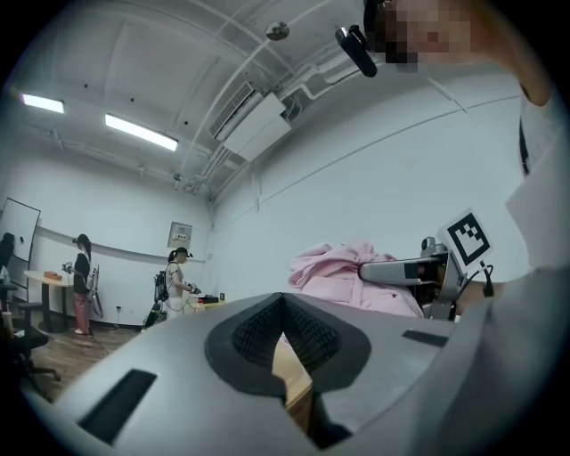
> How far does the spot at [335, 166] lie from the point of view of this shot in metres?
Approx. 1.26m
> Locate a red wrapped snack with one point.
No red wrapped snack visible
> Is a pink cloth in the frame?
Yes
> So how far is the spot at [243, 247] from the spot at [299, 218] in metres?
Approx. 1.04m
